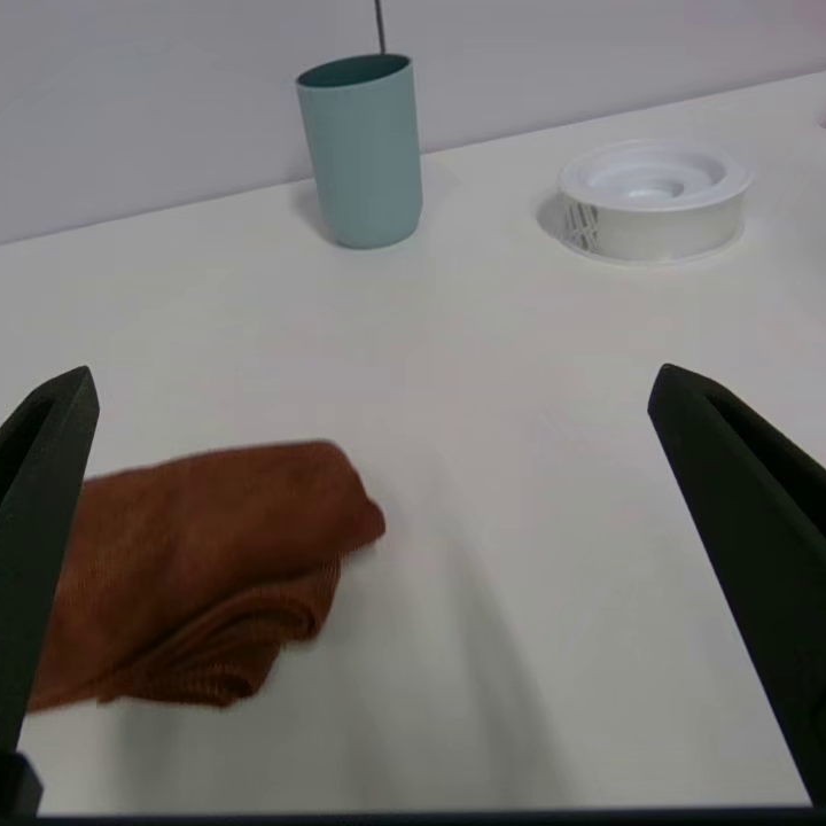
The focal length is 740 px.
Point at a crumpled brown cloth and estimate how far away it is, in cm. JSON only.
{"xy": [202, 562], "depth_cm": 24.4}
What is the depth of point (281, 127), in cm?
57.6
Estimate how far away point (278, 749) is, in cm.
22.5
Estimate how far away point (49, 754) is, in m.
0.237
